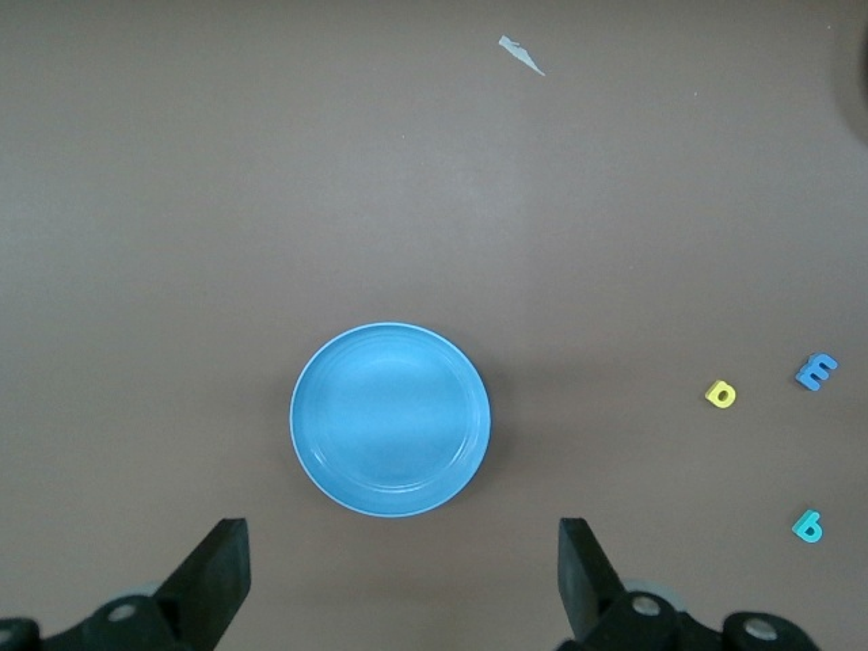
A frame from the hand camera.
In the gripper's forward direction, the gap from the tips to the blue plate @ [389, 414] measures 370 millimeters.
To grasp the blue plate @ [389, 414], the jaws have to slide left.
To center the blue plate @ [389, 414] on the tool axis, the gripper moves 40 millimeters to the left and 55 millimeters down.
